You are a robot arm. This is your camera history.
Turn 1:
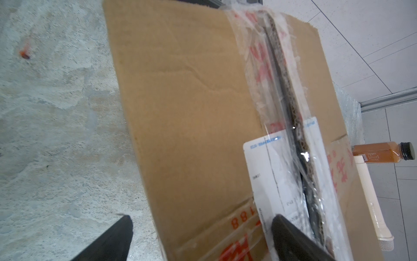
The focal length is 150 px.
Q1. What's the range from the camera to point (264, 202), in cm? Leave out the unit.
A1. 9

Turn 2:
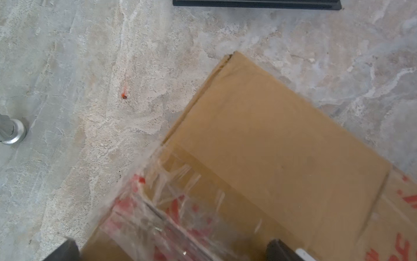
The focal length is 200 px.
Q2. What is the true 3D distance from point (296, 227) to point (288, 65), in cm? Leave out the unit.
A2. 23

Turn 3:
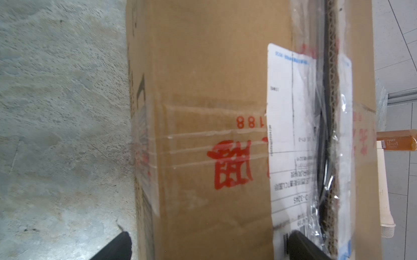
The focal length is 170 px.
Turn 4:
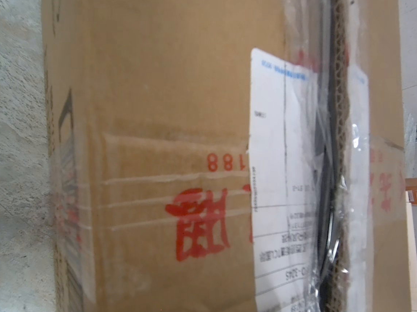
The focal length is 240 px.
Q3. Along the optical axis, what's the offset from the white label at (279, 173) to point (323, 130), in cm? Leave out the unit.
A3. 2

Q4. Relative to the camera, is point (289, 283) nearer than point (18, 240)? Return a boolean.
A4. True

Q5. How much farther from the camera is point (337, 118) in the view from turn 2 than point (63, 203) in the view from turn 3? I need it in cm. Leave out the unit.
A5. 16

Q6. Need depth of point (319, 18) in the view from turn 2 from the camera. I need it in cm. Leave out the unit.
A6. 33

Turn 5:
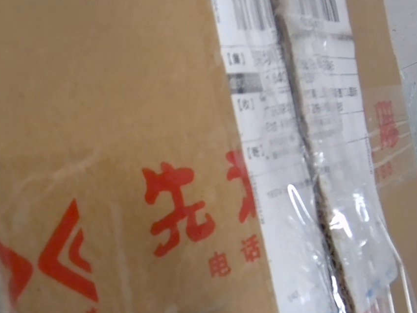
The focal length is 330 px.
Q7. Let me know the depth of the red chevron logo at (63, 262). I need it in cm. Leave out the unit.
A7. 6

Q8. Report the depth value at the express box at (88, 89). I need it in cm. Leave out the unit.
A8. 7

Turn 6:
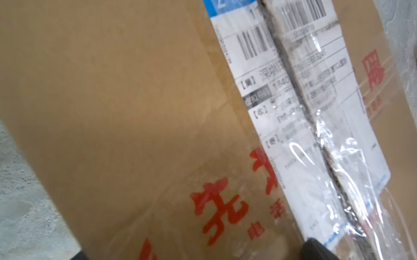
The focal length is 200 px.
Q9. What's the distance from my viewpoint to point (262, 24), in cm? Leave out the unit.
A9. 10

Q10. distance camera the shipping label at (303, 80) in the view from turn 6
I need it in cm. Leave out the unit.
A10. 11

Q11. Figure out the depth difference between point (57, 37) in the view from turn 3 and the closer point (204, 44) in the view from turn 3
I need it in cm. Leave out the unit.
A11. 8

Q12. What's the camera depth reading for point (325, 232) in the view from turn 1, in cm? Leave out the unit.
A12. 10

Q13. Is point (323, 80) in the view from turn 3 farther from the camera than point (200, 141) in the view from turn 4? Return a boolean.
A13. True

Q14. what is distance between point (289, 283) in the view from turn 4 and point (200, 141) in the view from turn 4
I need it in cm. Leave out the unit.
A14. 6

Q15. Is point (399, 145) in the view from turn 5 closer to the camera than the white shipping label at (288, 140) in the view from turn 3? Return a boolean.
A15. False

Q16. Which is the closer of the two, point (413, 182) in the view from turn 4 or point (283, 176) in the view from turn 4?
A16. point (283, 176) in the view from turn 4

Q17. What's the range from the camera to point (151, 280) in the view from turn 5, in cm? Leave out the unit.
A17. 7

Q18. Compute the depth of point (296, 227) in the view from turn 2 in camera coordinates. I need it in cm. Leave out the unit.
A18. 11

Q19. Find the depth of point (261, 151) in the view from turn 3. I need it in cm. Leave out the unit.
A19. 8

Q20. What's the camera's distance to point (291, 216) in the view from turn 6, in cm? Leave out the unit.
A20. 9

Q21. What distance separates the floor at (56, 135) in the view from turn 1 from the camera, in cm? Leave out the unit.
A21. 15

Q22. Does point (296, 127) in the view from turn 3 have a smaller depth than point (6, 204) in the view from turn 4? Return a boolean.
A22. True

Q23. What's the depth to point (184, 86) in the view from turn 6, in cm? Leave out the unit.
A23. 8

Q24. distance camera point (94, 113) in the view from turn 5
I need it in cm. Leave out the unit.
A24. 7

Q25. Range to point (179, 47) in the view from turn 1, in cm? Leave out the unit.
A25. 8

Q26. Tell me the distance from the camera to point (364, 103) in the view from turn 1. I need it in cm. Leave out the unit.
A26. 56

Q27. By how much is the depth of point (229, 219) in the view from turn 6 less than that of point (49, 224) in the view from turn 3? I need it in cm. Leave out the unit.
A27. 5

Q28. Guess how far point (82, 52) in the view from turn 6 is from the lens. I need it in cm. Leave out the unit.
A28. 7

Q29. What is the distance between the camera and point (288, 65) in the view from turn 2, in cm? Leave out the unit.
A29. 30

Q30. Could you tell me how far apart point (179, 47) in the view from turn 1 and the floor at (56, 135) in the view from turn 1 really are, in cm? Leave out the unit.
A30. 16

